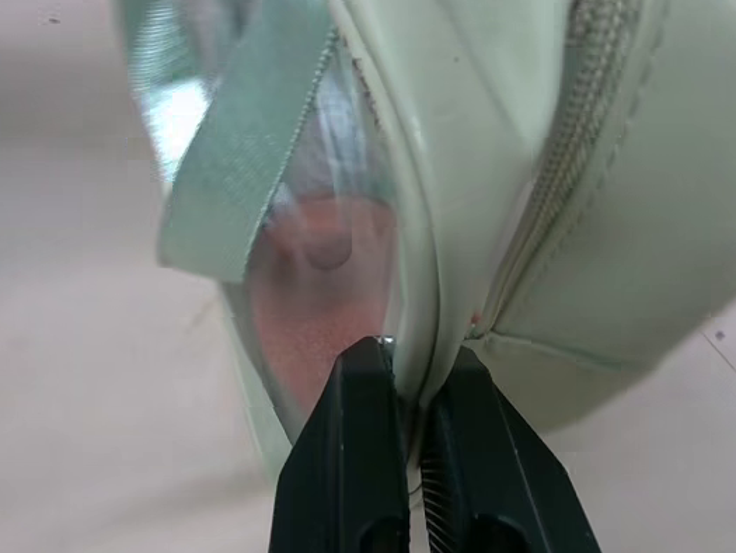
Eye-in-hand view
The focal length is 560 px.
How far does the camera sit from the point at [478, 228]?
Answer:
7.0 cm.
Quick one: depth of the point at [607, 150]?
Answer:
7.9 cm.
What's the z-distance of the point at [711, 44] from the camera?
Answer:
7.5 cm.
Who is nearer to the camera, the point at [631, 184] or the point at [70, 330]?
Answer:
The point at [631, 184].
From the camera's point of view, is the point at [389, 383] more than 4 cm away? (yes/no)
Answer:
Yes.
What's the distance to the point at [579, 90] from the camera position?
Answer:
7.5 cm.
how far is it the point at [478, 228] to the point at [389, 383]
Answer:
2.3 cm.
